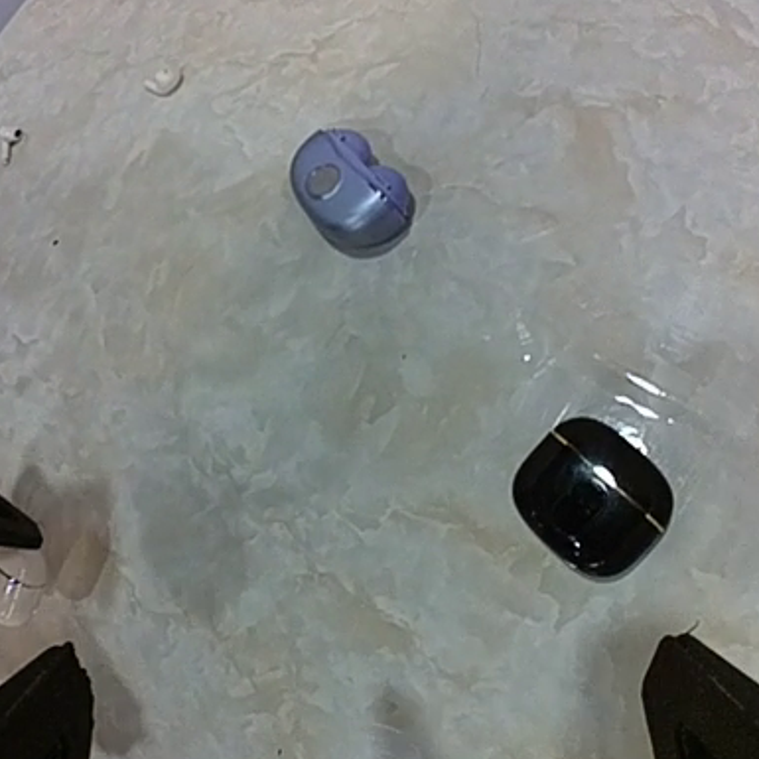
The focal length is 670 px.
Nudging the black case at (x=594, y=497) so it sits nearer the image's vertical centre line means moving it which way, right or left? left
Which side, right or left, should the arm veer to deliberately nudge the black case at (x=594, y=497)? right
